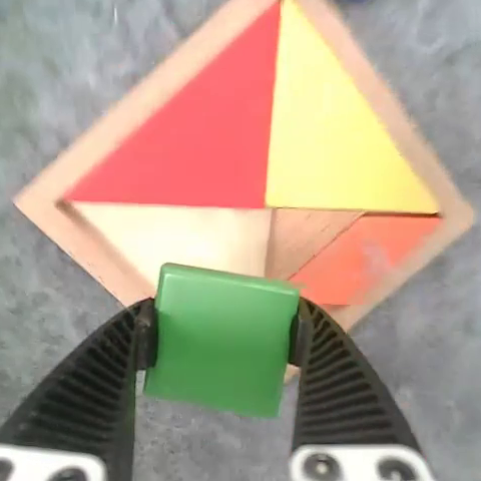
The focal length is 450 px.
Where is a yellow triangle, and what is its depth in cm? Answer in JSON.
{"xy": [335, 159], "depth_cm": 16.8}
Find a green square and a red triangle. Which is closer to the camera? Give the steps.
Green square: pixel (223, 323), depth ≈ 12.5 cm
Red triangle: pixel (196, 152), depth ≈ 15.7 cm
Comparison: 12.5 < 15.7
Closer: green square
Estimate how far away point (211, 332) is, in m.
0.125
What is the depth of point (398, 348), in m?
0.205
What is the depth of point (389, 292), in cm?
18.7
